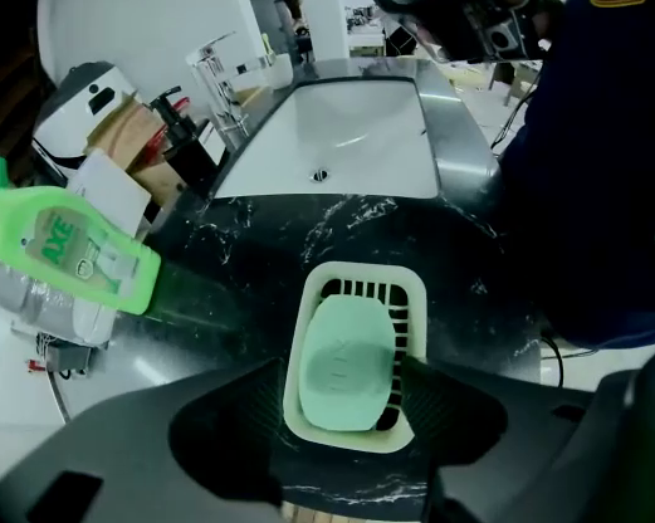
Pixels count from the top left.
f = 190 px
[request] Depth reading at the cream plastic soap dish near <362, 268>?
(A) 90 mm
(B) 137 mm
(C) 316 mm
(D) 208 mm
[reply] B
[request] Is point <384, 93> further away from the camera than point <438, 209>?
(A) No
(B) Yes
[reply] B
[request] What's the distance between point <379, 211> and the cream plastic soap dish near <362, 268>?
(A) 740 mm
(B) 337 mm
(C) 70 mm
(D) 153 mm
[reply] C
[request] Where along the depth axis is point <236, 304>, counting from the camera?
(A) 239 mm
(B) 349 mm
(C) 164 mm
(D) 112 mm
[reply] C
